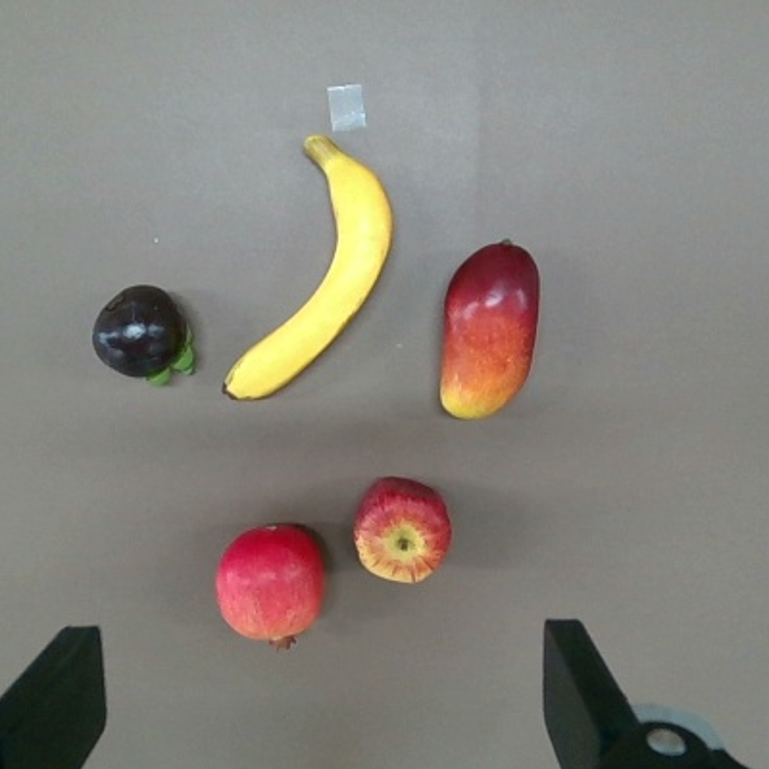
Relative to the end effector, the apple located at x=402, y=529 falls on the right.
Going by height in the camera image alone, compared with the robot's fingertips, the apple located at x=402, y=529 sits higher.
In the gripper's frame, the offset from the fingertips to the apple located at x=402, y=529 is 1.1 inches right, 3.1 inches down and 12.7 inches forward.
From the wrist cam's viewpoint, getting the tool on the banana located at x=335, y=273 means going up.
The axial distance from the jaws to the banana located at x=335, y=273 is 13.7 inches.
